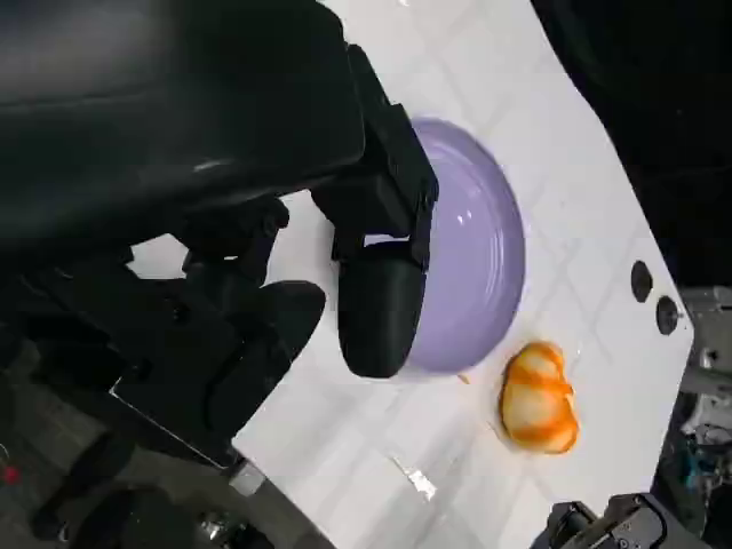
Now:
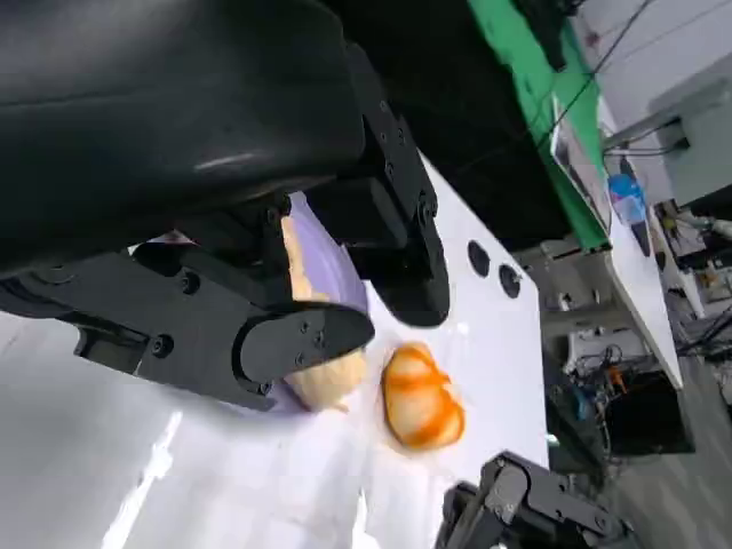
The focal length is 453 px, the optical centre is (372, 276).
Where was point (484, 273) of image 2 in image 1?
[641, 299]
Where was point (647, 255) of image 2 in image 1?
out of view
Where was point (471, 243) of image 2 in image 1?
[638, 263]
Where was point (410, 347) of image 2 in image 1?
[545, 345]
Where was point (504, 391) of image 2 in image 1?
[622, 425]
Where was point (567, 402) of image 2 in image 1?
[677, 464]
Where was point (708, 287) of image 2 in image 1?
out of view
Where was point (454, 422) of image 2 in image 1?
[566, 434]
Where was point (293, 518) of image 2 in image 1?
[392, 457]
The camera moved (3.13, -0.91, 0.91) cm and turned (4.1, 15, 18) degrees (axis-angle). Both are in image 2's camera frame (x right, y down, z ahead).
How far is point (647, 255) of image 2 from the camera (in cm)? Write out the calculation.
Same point in image 1: out of view, so can't triangulate
Depth by eye ~ 150.6 cm
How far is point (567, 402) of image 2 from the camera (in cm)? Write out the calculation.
Same point in image 1: (677, 464)
Lens distortion: small
Corrected for the turn = (677, 464) rotated by (-4.1, -15, -18) degrees = (574, 398)
Disparity in x = 574 - 567 = 7 px, too small to triangulate
Depth by eye ~ 127.7 cm
